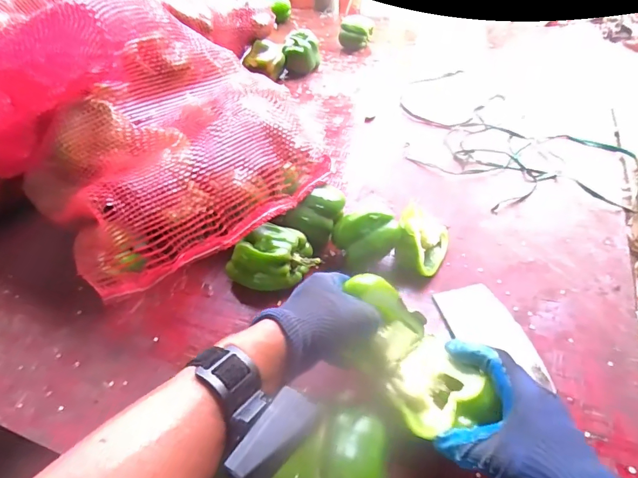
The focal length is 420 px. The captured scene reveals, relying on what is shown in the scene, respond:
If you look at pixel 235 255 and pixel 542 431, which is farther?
pixel 235 255

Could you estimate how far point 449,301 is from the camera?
1.781ft

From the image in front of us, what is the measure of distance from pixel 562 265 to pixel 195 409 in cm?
50.6

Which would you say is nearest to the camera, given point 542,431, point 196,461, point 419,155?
point 196,461

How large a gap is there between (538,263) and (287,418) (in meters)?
0.432

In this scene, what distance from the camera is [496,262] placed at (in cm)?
57.6

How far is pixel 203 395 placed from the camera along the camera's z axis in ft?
0.922

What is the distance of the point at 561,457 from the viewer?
0.295 m

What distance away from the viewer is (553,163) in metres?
0.698

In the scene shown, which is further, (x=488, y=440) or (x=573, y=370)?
(x=573, y=370)

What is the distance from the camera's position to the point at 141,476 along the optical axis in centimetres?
23.7

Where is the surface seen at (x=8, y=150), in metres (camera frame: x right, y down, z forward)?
(-0.390, -0.112, 0.532)

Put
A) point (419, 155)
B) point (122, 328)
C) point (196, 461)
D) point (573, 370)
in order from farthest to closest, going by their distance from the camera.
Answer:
point (419, 155) > point (122, 328) > point (573, 370) > point (196, 461)

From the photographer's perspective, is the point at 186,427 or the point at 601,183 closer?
the point at 186,427

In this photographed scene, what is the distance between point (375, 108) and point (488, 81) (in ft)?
0.779

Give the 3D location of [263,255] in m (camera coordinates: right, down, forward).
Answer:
(-0.070, 0.021, 0.532)

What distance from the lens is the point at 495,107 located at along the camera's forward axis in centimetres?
80.3

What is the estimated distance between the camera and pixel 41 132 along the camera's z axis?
1.807ft

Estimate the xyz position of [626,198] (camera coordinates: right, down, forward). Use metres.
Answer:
(0.467, -0.061, 0.643)

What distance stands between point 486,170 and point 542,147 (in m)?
0.121

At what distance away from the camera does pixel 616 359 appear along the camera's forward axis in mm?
476

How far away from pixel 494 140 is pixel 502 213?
179 mm

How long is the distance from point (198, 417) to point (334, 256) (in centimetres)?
35.5
